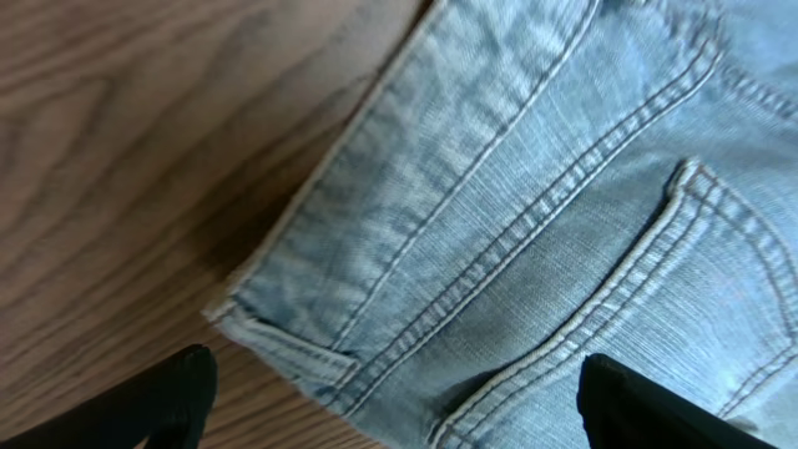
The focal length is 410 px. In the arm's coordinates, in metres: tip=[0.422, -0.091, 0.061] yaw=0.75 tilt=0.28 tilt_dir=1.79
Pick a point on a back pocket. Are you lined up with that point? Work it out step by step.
Back pocket: at (655, 324)
Where the gripper would land: (375, 281)
Gap right in the image ≈ 0.116 m
Gap up in the image ≈ -0.022 m
Image right, in the arm's axes = (cos(yaw), sin(yaw)) = (cos(0.75), sin(0.75)) = (0.732, 0.682)
Image up, in the arm's axes = (-sin(yaw), cos(yaw)) = (-0.682, 0.732)
Move = gap right × image right + gap up × image up = 0.116 × (0.732, 0.682) + (-0.022) × (-0.682, 0.732) = (0.100, 0.063) m
New position = tip + move = (0.422, -0.091) + (0.100, 0.063) = (0.522, -0.028) m
Distance to move = √(0.100² + 0.063²) = 0.118 m
Lined up (within 0.02 m)? 0.118 ≥ 0.02, so no
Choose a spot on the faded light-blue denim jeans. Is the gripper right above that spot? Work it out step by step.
Faded light-blue denim jeans: at (539, 220)
Where the gripper would land: (375, 281)
Gap right in the image ≈ 0.064 m
Gap up in the image ≈ 0.022 m
Image right, in the arm's axes = (cos(yaw), sin(yaw)) = (cos(0.75), sin(0.75)) = (0.732, 0.682)
Image up, in the arm's axes = (-sin(yaw), cos(yaw)) = (-0.682, 0.732)
Move = gap right × image right + gap up × image up = 0.064 × (0.732, 0.682) + 0.022 × (-0.682, 0.732) = (0.032, 0.060) m
New position = tip + move = (0.422, -0.091) + (0.032, 0.060) = (0.454, -0.031) m
Distance to move = √(0.032² + 0.060²) = 0.068 m
Lined up (within 0.02 m)? 0.068 ≥ 0.02, so no
